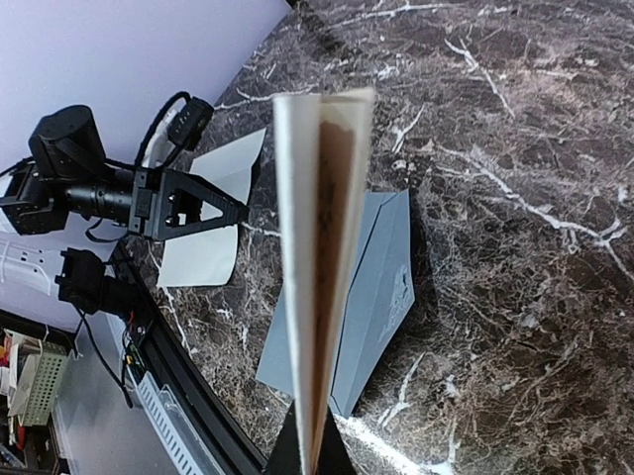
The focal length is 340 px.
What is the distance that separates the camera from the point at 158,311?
492mm

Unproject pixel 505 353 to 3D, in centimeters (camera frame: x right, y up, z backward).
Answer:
(15.0, -8.7, -21.7)

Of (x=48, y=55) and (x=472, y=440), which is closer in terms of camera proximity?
(x=472, y=440)

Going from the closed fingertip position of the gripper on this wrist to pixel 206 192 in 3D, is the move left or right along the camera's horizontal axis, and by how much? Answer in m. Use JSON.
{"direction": "left", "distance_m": 0.091}

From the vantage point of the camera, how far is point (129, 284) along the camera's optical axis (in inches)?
20.93

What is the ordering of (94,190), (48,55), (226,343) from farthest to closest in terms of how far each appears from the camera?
(48,55) → (226,343) → (94,190)

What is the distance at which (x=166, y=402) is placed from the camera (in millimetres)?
394

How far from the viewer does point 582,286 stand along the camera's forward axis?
19.8 centimetres

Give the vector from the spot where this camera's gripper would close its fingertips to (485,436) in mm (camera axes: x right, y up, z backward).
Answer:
(132, -96, -106)

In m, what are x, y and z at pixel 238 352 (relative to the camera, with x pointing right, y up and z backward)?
(-0.079, -0.131, -0.367)

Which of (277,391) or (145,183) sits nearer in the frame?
(145,183)

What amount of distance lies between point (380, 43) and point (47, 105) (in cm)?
60.8

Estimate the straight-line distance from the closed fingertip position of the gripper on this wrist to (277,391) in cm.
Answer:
25.0

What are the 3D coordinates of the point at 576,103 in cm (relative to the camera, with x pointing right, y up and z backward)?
(26.5, 13.3, -24.4)

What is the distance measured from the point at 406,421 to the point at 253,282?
0.767 feet

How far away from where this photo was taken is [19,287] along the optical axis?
1.825 feet

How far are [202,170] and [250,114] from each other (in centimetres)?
13.0

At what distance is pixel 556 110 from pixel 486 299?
202 mm

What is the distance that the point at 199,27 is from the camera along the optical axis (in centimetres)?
62.0

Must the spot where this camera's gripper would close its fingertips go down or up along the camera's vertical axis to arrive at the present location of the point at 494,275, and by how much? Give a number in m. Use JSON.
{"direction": "up", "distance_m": 0.022}

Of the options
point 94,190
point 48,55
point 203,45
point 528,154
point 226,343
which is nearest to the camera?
point 528,154

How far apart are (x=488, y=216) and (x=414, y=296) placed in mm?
96

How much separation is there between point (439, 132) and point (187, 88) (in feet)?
1.853

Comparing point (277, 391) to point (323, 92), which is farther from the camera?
point (323, 92)

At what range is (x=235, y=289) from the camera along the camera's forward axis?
1.343 ft

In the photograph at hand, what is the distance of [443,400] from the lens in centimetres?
23.0

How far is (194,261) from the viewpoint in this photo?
0.480m
